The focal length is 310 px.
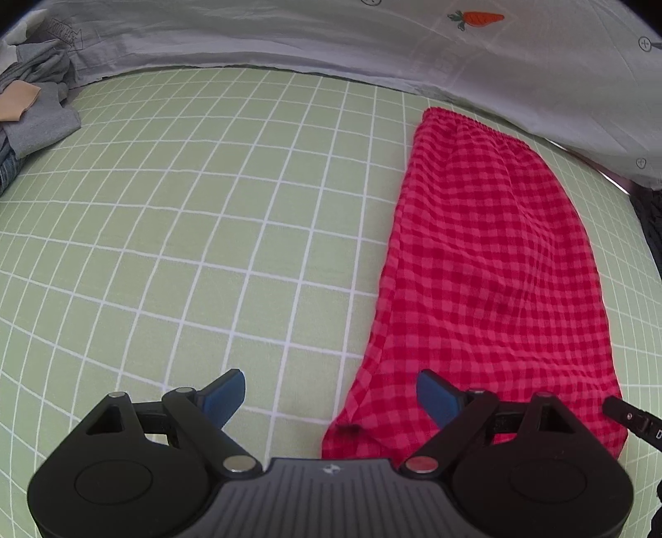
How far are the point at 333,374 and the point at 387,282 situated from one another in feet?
0.24

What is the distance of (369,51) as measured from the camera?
0.33 metres

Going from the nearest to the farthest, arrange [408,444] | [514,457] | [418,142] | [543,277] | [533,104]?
[514,457], [408,444], [543,277], [418,142], [533,104]

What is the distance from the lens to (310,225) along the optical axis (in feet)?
0.79

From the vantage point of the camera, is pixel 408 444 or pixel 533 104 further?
pixel 533 104

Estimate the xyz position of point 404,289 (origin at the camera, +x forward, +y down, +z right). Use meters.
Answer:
(0.208, -0.008, 0.050)

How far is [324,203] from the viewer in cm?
25.2

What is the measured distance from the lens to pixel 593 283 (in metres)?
0.23

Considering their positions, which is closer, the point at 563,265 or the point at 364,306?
the point at 364,306

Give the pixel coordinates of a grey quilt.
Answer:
(289, 37)

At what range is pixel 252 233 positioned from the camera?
0.23 m

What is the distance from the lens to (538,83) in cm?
29.0

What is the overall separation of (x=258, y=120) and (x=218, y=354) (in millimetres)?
254

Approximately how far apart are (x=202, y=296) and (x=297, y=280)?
0.07m

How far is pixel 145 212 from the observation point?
0.753 feet

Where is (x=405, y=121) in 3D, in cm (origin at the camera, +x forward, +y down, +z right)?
(32.1, -21.8, 9.1)

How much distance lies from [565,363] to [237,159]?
0.36 meters

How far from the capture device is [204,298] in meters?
0.21
